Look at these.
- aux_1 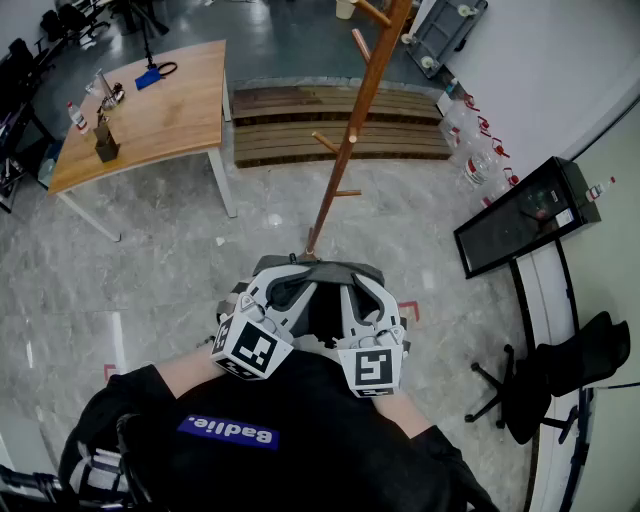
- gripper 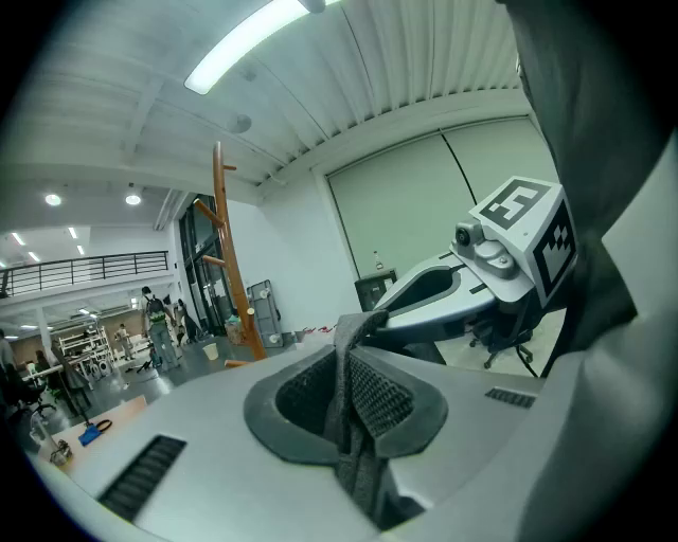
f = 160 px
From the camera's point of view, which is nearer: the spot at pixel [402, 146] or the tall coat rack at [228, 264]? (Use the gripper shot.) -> the tall coat rack at [228, 264]
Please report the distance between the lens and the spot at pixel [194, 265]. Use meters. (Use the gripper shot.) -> roughly 3.76 metres
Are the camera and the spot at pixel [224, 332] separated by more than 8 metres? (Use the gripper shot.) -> no
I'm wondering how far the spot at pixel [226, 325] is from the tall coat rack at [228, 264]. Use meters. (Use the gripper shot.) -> roughly 3.68 metres
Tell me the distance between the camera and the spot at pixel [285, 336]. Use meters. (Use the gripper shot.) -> roughly 2.43 metres
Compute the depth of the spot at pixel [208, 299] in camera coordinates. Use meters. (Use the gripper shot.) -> roughly 3.77 metres
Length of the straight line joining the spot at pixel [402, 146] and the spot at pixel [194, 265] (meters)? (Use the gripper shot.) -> roughly 5.74 metres
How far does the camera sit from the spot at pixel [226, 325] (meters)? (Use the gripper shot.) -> roughly 3.00 metres
